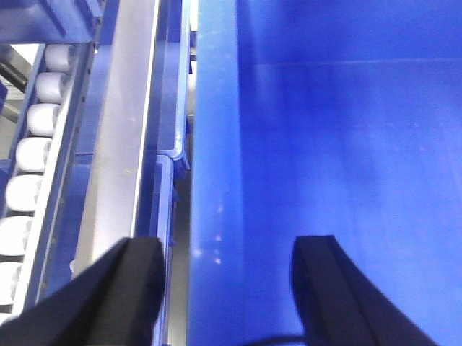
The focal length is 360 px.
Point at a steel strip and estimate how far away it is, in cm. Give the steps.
Location: (123, 108)
Endpoints: (98, 134), (144, 142)
Size in pixels = sqrt((144 - 98)^2 + (142 - 134)^2) = 47 px
Physical size: about 3.6 cm
Distance from the camera = focal length * physical size / size in pixels = 360 * 3.6 / 47 = 27.6 cm
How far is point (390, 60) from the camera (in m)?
0.32
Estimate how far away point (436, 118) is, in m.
0.30
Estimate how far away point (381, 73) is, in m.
0.32
